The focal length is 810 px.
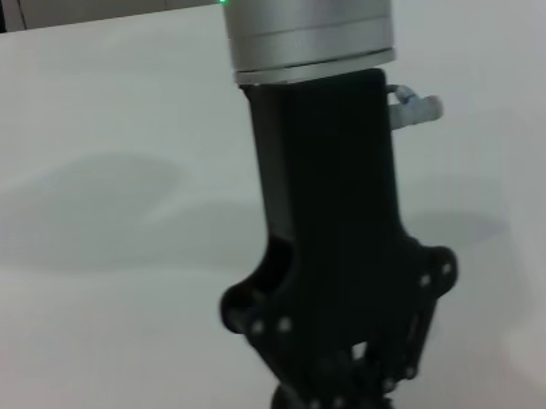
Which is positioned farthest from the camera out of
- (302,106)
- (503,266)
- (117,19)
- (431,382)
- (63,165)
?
(117,19)

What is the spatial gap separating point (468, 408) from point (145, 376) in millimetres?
151

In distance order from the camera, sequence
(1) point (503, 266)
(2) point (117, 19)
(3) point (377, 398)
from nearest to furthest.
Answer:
1. (3) point (377, 398)
2. (1) point (503, 266)
3. (2) point (117, 19)

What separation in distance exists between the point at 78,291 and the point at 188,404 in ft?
0.34

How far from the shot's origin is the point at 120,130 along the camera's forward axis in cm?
57.7

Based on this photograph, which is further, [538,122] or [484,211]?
[538,122]

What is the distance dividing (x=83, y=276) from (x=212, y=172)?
12.1 centimetres

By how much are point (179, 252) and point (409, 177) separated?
0.16m

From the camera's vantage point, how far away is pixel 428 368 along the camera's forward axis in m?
0.39

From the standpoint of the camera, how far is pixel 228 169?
53.2 centimetres

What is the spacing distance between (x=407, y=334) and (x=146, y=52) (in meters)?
0.45

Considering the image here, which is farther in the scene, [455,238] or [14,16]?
[14,16]

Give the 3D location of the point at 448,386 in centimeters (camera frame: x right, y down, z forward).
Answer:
(8.2, 8.5, 38.1)

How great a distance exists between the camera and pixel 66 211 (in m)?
0.50

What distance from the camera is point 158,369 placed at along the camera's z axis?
393mm

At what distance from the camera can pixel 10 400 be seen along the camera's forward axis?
1.247ft

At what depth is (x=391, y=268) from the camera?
284mm

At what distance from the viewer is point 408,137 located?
0.56 m

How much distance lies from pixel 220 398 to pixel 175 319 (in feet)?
0.19

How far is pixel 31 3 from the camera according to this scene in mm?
1724

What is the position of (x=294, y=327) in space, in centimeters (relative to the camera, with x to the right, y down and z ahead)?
(0.7, 4.2, 27.6)

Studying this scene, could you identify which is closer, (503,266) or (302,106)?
(302,106)

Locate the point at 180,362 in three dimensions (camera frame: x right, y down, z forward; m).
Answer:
(-0.045, 0.077, 0.396)
